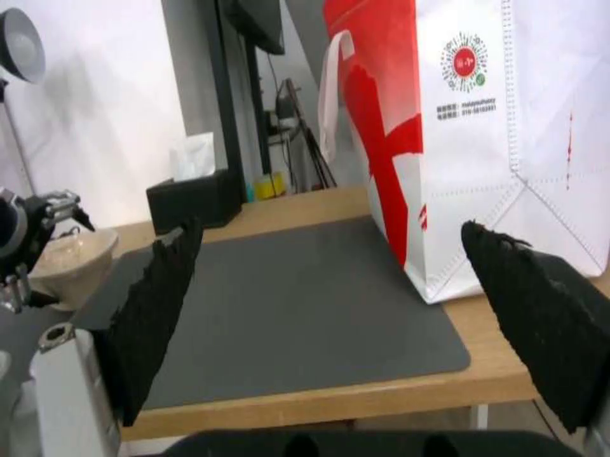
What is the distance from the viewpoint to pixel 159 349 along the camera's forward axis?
90mm

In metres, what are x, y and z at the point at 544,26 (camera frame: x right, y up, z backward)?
(0.234, 0.150, -0.301)

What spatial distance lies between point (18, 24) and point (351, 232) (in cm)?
86.1

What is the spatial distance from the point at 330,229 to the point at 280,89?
2.393 meters

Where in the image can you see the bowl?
(73, 256)

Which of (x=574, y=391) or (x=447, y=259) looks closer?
(x=574, y=391)

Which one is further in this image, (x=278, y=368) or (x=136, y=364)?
(x=278, y=368)

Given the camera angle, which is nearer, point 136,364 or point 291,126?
point 136,364

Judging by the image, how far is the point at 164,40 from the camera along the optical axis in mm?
859

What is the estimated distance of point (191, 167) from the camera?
2.692ft

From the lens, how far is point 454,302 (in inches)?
14.35

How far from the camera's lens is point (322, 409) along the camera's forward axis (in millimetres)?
297

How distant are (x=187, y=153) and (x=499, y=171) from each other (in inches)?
28.76

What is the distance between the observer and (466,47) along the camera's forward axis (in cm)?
30.9

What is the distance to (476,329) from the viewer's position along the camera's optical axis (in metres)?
0.328

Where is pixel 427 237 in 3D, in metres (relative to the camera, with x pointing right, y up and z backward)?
(0.135, -0.008, -0.343)

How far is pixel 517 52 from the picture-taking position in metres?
0.306

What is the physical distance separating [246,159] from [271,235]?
2.176 ft
